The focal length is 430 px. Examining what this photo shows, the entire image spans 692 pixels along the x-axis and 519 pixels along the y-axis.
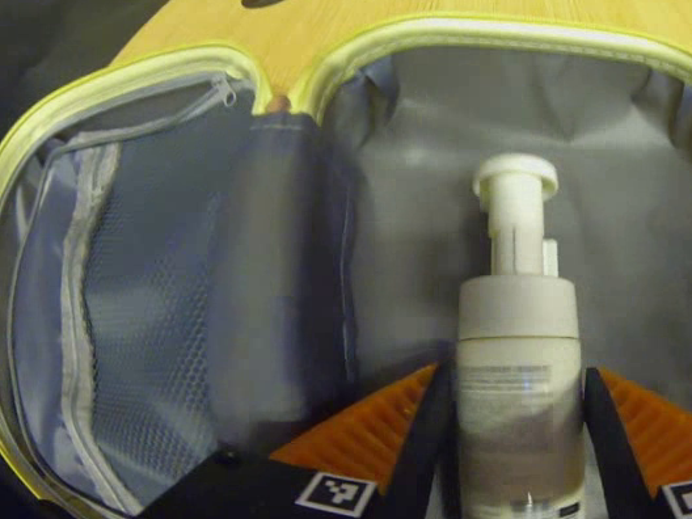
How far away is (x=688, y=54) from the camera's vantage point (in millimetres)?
124

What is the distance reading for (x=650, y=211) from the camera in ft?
0.524

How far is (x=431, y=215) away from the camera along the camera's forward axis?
0.644ft

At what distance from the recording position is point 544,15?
9.76 inches

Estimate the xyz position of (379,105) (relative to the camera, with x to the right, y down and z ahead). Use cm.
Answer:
(1.3, -9.0, 20.4)

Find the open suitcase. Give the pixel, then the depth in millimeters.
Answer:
(600,38), 140 millimeters

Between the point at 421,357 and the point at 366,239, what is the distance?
0.217ft

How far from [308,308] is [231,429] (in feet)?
0.178

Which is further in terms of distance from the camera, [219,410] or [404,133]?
[404,133]

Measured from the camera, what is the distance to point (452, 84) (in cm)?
18.9

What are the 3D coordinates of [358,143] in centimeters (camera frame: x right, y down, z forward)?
(0.4, -6.6, 20.8)

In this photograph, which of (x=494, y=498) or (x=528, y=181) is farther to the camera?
(x=528, y=181)

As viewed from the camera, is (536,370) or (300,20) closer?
(536,370)

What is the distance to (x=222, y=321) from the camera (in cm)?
13.2

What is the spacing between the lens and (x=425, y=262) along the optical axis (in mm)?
186

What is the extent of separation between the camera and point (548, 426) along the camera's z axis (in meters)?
0.109

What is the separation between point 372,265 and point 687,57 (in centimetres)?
19.3

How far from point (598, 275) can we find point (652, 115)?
105mm

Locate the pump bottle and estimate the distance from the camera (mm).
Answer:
[518,385], 115 mm
